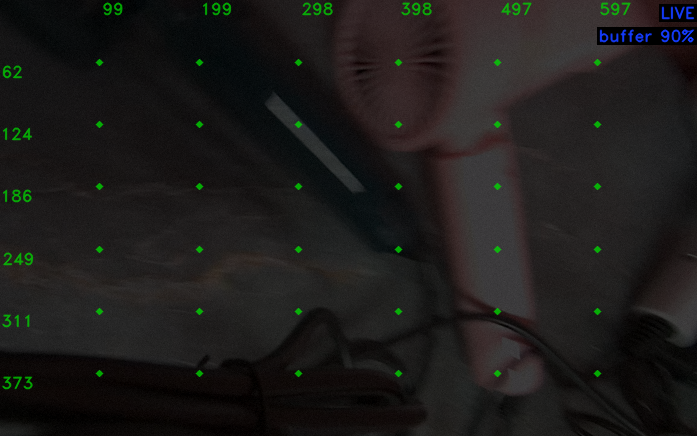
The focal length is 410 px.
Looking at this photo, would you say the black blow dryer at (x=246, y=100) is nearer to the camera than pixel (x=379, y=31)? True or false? True
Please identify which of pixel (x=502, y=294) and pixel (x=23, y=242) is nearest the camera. Pixel (x=23, y=242)
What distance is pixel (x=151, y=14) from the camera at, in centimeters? About 12 cm
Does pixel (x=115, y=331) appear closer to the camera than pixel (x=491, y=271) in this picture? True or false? True
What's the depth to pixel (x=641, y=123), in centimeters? About 36 cm
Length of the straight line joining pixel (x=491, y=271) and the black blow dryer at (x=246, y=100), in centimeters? About 14 cm
